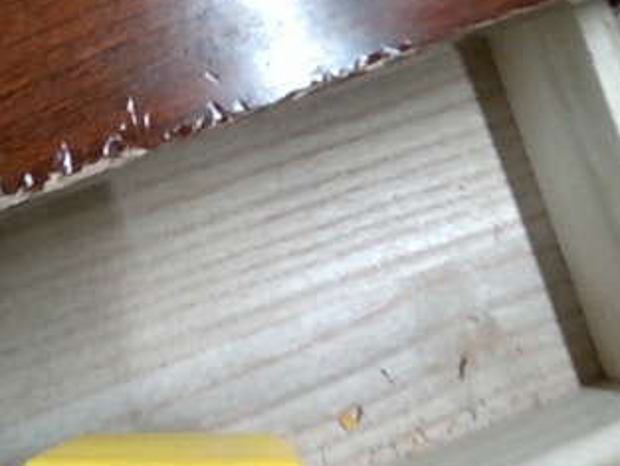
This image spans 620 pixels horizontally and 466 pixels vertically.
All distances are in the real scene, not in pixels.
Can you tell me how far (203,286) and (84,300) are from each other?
0.038m

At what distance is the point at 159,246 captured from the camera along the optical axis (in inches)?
9.46

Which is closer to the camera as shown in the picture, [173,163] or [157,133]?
[157,133]

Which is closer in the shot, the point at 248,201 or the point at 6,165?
the point at 6,165

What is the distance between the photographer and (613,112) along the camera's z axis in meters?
0.213

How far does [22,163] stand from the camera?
150mm

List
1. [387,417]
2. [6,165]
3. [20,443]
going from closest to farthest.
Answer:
1. [6,165]
2. [20,443]
3. [387,417]

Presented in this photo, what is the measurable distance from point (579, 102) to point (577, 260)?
0.057m

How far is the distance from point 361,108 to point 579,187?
0.071 m

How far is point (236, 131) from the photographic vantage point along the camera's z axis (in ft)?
0.810

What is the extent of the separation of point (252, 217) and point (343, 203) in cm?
3.0

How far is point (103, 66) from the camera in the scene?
155mm

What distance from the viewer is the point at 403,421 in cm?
25.3

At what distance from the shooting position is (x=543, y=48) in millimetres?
232

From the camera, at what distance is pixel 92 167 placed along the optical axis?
153 mm

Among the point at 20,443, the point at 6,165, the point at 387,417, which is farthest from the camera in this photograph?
the point at 387,417

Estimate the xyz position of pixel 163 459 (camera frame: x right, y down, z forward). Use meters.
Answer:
(-0.025, 0.039, 0.129)

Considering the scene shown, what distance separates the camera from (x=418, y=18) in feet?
0.547

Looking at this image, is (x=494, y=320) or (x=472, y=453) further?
(x=494, y=320)

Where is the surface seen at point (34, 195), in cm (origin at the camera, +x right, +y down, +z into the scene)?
(-5.6, -0.8, 15.1)

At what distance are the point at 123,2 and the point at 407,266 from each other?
0.134 m

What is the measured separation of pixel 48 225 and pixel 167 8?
4.03 inches

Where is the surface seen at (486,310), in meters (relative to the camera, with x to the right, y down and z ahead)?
(0.057, 0.026, 0.259)
